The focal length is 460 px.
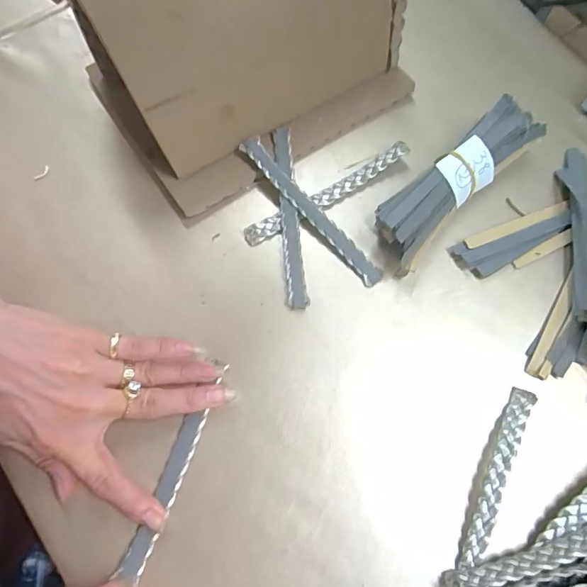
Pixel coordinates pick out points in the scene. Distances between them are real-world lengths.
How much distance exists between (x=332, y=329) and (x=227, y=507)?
0.126m

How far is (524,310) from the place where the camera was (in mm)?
310

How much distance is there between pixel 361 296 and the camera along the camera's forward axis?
0.311 m

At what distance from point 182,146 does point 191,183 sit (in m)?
0.028

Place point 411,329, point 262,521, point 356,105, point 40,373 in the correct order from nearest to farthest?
point 40,373, point 262,521, point 411,329, point 356,105

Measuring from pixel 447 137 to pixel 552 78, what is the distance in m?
0.105

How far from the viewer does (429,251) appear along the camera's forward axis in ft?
1.039

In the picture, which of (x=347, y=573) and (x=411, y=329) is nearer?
(x=347, y=573)

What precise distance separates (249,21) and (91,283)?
0.198 metres

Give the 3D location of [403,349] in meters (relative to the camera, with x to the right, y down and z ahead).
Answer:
(0.072, 0.037, 0.301)

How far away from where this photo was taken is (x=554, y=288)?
315mm

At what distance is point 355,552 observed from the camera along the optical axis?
0.262m

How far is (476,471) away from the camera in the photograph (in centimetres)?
27.5

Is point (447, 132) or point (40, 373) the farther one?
point (447, 132)

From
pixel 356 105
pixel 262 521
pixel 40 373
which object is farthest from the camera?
pixel 356 105

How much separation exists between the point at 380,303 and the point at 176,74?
19.2cm

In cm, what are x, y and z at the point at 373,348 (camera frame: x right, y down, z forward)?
(5.3, 3.6, 30.1)

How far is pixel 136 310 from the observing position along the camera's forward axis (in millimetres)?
309

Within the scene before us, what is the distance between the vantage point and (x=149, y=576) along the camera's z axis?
10.18 inches

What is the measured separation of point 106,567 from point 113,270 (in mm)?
183

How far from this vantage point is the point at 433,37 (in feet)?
1.256

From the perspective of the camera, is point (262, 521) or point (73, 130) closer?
point (262, 521)

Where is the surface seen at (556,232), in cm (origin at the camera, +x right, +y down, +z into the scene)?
(18.6, -4.3, 32.3)
